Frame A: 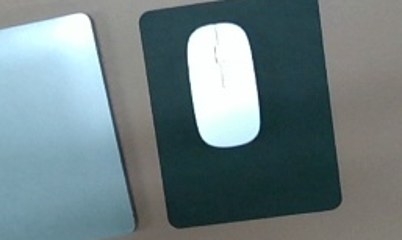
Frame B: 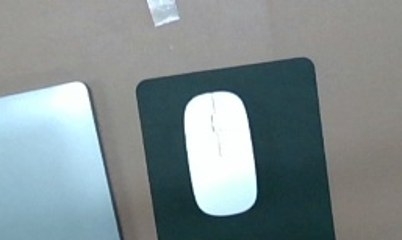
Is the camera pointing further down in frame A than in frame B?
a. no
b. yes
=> b. yes
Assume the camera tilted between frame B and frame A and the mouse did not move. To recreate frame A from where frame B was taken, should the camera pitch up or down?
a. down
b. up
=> a. down
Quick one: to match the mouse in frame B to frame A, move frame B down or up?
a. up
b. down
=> a. up
